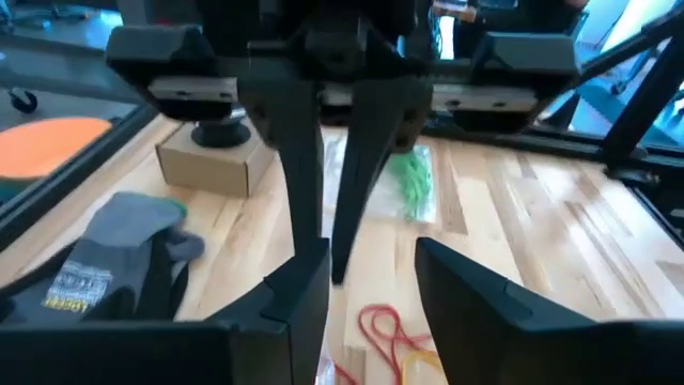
> Tell me how much farther the gripper must advance to line up with the small cardboard box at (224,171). Use mm.
273
> Is the small cardboard box on the gripper's right or left side?
left
